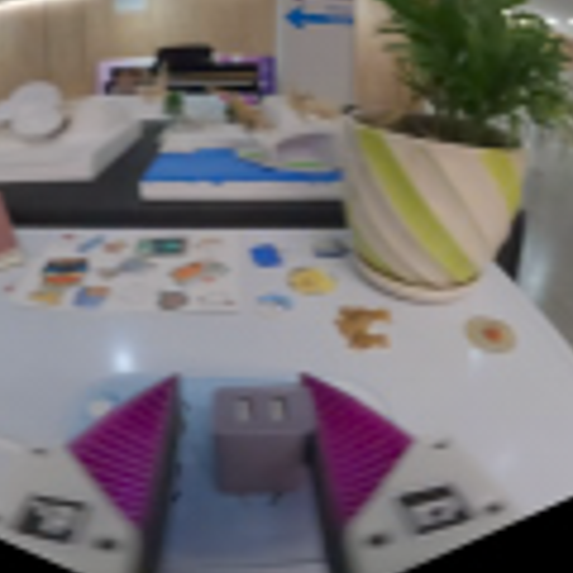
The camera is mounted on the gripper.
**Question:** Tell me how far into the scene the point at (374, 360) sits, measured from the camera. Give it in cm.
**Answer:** ~31.0cm

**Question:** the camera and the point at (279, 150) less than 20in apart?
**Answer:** no

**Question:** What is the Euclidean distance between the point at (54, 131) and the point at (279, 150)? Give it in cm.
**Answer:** ~50.7cm

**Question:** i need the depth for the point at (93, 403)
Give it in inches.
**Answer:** ~8.2in

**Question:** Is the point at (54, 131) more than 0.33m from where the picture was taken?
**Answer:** yes

